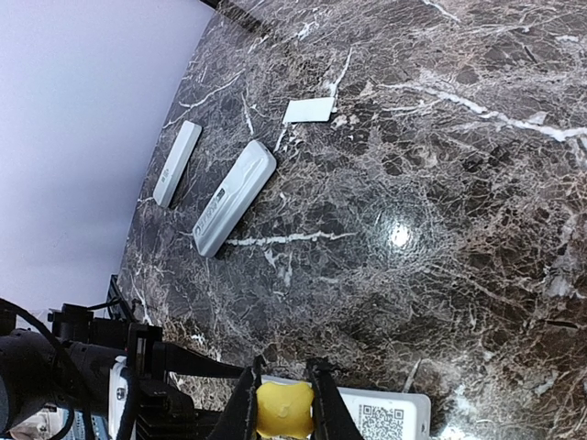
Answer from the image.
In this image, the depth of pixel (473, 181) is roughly 6.4in.
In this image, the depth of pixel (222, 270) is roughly 12.6in.
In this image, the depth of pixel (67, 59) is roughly 19.2in.
